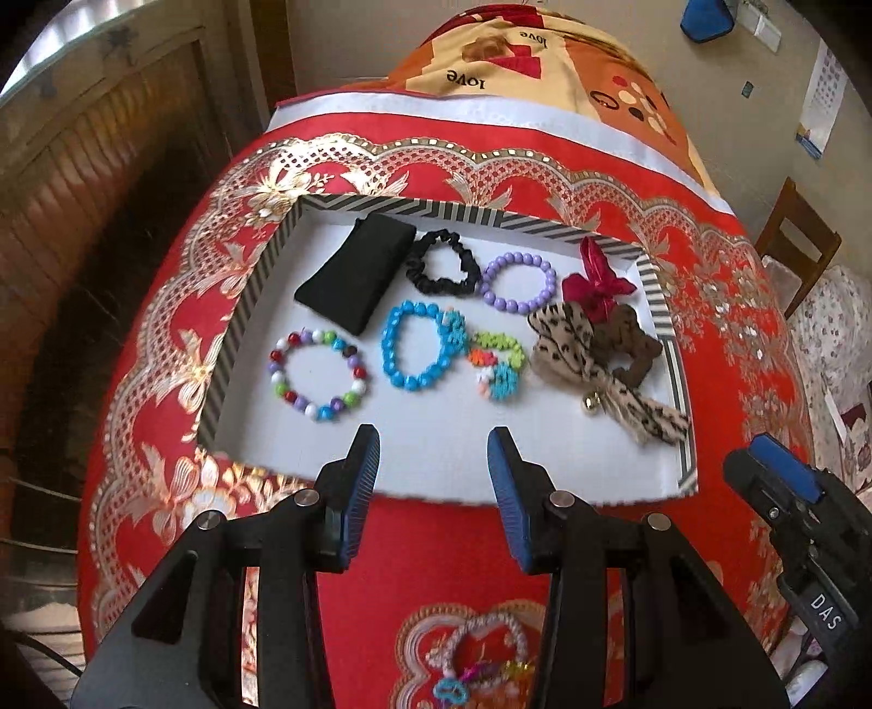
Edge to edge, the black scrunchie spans 6 cm.
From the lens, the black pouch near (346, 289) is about 22 cm away.
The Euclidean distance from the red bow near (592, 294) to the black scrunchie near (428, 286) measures 13 cm.
